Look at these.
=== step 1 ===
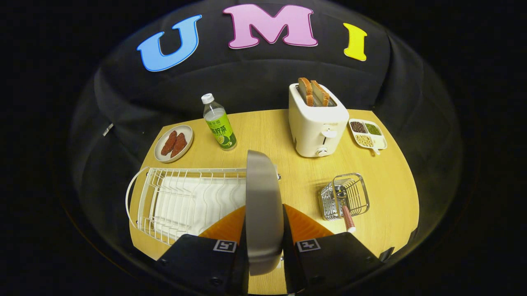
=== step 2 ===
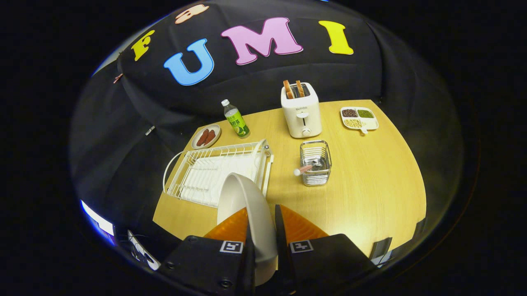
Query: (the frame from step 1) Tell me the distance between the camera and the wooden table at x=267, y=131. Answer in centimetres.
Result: 47.1
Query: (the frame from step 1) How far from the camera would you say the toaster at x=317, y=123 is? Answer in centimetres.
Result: 26.8
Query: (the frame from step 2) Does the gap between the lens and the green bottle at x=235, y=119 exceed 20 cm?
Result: Yes
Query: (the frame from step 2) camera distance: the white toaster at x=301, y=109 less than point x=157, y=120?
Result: Yes
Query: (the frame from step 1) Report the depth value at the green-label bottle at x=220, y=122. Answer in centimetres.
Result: 32.6
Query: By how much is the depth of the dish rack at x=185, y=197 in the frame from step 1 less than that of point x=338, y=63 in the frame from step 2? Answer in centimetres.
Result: 17.0
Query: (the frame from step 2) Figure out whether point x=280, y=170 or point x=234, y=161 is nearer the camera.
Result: point x=280, y=170
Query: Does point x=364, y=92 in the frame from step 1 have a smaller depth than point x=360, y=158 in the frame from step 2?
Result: No
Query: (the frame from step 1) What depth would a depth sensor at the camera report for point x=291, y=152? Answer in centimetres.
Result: 40.5
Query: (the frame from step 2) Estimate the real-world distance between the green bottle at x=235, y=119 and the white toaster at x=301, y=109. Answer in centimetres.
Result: 26.7
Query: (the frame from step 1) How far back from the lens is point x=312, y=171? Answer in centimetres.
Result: 35.9
